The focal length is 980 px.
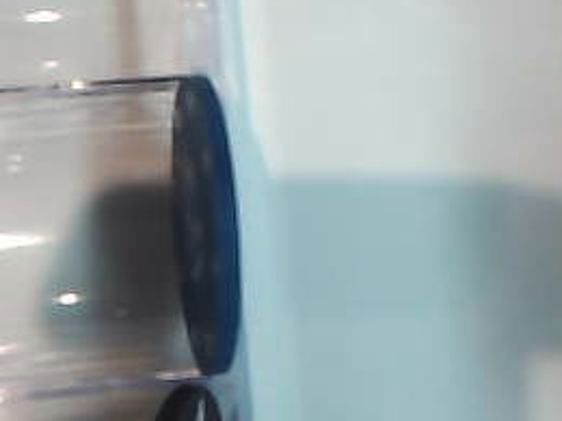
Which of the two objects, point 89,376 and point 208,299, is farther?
point 89,376

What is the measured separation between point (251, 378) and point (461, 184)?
1.72 inches

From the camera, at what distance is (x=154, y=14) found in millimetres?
148

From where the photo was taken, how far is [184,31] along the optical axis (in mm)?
148

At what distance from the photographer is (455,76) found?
6.07 inches

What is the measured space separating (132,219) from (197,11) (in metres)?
0.033

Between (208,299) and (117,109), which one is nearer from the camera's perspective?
(208,299)

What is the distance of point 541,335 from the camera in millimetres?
152

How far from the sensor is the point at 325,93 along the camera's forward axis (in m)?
0.151

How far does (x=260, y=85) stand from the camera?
14.9 cm

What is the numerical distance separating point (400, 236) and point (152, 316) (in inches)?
1.55

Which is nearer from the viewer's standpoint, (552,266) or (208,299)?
(208,299)

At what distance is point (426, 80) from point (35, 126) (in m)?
0.060

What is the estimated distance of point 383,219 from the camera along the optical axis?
0.151 metres

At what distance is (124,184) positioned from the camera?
0.145 m

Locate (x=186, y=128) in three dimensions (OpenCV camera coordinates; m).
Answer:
(-0.012, -0.010, 0.123)

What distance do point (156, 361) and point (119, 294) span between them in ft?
0.037

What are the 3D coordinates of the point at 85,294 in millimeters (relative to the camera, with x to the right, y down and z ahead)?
(-29, 12, 143)

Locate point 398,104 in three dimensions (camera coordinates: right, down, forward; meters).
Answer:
(0.018, -0.016, 0.153)

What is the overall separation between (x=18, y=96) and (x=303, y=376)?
0.196 ft

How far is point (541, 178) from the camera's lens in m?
0.154
